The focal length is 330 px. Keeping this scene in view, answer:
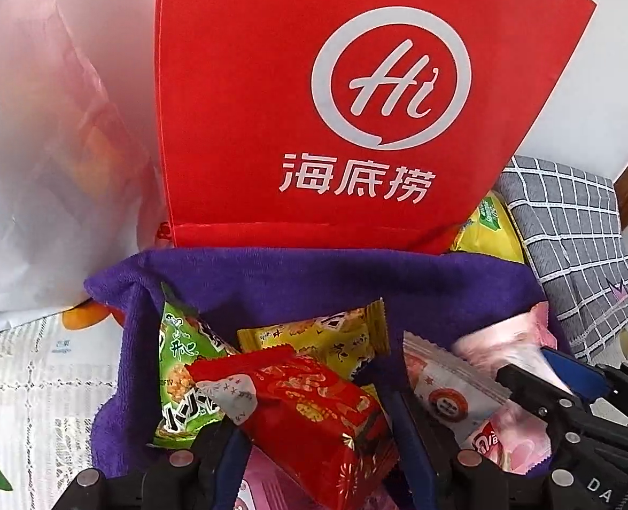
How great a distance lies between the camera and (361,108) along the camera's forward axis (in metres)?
0.155

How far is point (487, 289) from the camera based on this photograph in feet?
0.841

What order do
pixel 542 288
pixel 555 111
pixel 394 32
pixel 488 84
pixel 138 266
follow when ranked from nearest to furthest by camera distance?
pixel 394 32
pixel 488 84
pixel 138 266
pixel 542 288
pixel 555 111

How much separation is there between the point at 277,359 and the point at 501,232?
0.262 m

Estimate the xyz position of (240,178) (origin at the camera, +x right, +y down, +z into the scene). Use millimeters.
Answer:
(-41, -44, 177)

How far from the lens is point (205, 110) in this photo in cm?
14.0

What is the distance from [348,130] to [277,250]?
0.293 ft

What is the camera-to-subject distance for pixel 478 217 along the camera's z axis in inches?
10.82

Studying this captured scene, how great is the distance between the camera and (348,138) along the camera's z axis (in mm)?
168

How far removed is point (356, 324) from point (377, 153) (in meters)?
0.096

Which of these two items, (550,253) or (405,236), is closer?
(405,236)

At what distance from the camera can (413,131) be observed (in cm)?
16.9

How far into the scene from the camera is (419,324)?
234mm

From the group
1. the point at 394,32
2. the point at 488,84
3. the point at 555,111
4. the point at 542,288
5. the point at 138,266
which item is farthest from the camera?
the point at 555,111

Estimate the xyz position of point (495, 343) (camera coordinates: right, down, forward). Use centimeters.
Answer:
(12.1, 5.5, 18.9)

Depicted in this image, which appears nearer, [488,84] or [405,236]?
[488,84]

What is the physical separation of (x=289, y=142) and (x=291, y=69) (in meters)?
0.042

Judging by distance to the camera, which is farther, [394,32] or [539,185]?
[539,185]

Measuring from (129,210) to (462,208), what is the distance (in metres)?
0.233

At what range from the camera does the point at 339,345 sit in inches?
6.11

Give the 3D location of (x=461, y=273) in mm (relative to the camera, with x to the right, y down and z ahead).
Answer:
(121, 12, 252)

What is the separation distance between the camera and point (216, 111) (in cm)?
14.2
